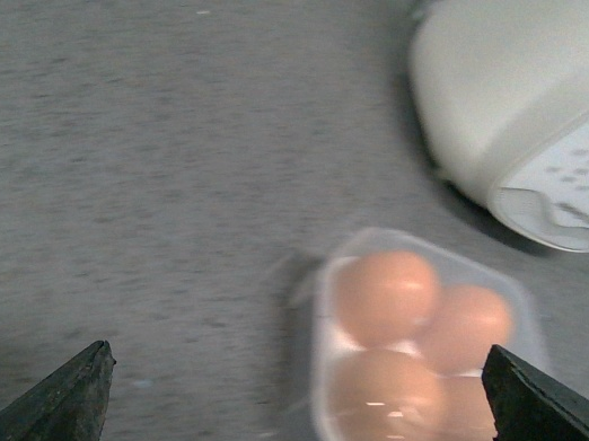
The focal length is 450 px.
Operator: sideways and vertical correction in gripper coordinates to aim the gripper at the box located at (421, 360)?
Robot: Right by 0.055m, then down by 0.048m.
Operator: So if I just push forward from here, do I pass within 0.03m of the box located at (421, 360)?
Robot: No.
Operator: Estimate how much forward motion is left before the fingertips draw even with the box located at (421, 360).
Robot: Approx. 0.055m.
